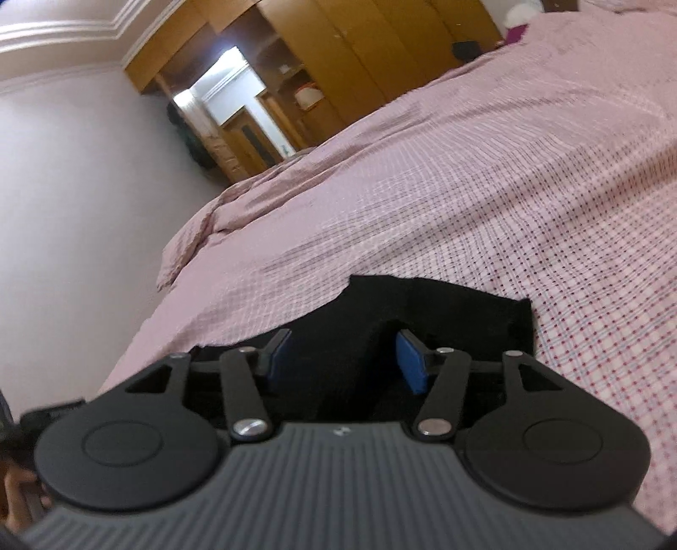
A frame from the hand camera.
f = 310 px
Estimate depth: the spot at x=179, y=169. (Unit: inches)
102.7 inches

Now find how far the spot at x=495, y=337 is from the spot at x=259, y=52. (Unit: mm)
3316 millimeters

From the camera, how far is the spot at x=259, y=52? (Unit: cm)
252.0 centimeters

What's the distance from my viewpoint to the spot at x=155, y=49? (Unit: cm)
212.2 centimeters

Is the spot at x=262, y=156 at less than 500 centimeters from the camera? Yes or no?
Yes

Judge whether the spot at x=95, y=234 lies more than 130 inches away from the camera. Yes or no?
No

